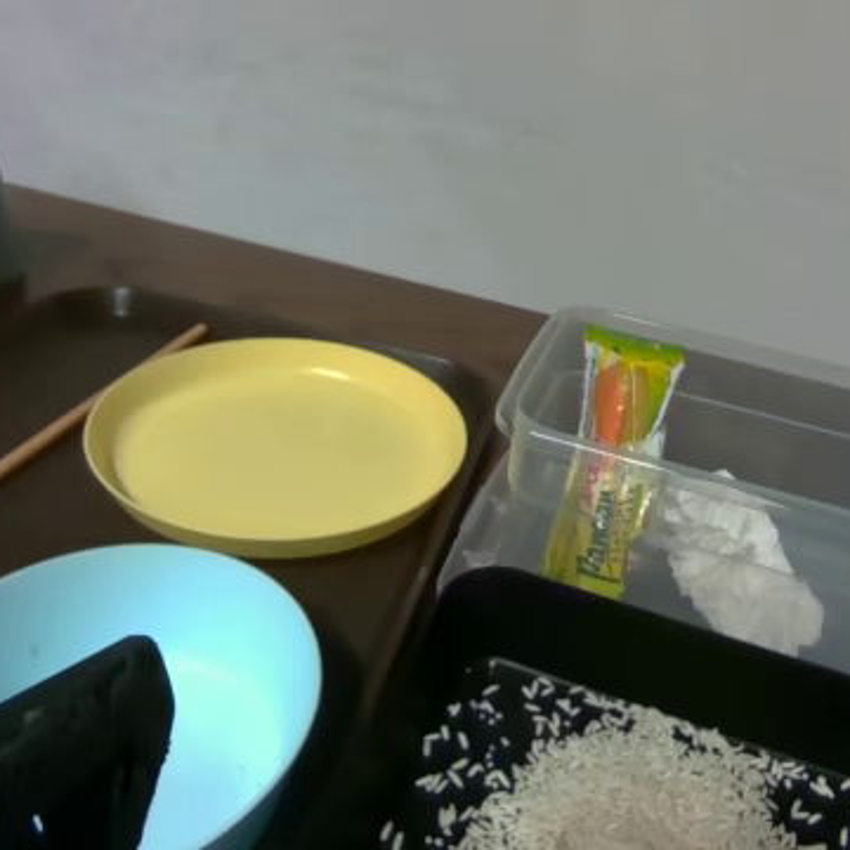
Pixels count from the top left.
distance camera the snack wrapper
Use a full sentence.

From the look of it, the snack wrapper is 35.4 centimeters from the camera.

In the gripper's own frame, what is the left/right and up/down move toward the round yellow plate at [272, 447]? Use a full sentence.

Aligning the claw with the round yellow plate at [272, 447] in the gripper's frame takes 13.7 centimeters to the left and 10.8 centimeters down.

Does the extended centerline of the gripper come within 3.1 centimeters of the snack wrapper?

No.

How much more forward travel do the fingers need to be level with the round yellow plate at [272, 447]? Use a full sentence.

Along where the gripper points, the separation between its tips and the round yellow plate is 28.6 centimeters.

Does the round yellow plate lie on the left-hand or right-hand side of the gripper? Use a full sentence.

To bring the tool in line with the round yellow plate, nudge it left.

